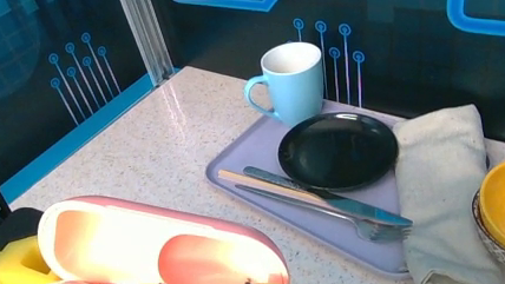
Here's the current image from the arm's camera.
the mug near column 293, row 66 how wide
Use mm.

98 mm.

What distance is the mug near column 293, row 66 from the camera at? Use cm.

66.6 cm.

